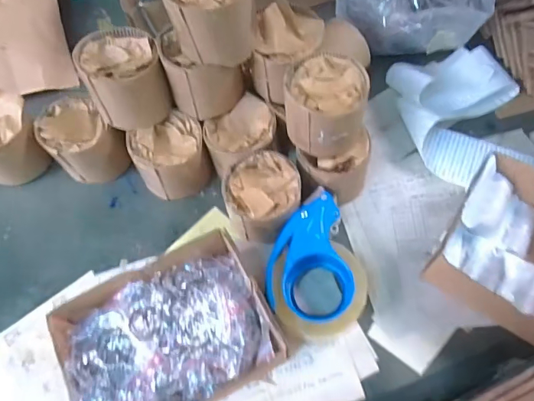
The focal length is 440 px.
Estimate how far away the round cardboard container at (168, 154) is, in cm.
57.2
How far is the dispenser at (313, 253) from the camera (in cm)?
51.9
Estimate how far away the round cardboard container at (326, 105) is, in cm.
51.6
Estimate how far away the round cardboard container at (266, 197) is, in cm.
54.2
